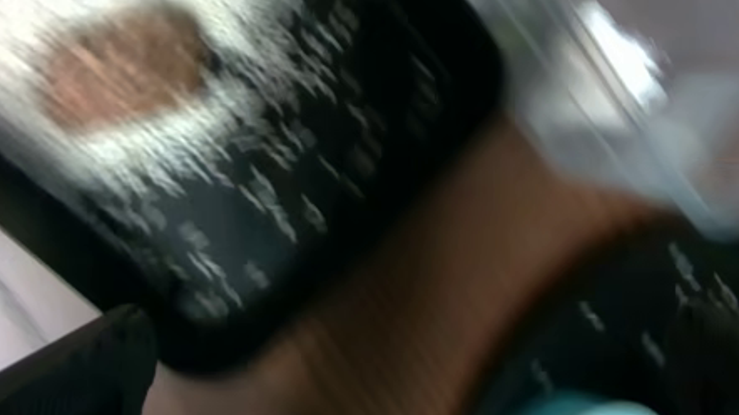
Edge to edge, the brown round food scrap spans 4 cm.
